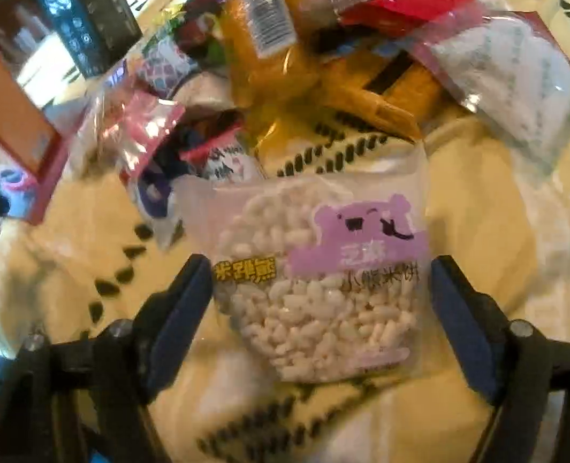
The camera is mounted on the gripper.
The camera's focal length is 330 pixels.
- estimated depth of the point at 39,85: 53cm.
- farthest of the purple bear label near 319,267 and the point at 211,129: The point at 211,129.
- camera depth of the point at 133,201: 21cm.
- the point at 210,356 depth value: 15cm.
